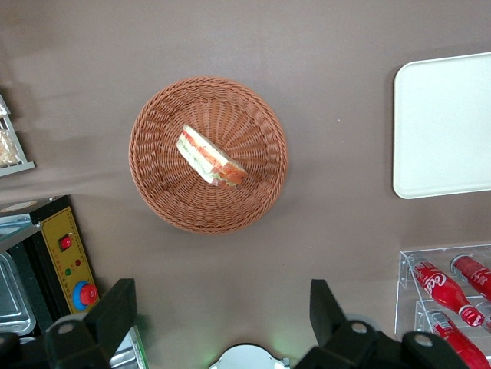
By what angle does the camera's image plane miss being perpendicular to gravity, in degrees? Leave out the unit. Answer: 15
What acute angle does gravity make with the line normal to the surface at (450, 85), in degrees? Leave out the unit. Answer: 0
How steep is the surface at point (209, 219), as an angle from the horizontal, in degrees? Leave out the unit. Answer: 57
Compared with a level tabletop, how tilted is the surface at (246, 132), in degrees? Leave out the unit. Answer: 1
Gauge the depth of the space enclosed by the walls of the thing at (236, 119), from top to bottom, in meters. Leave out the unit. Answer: 0.045
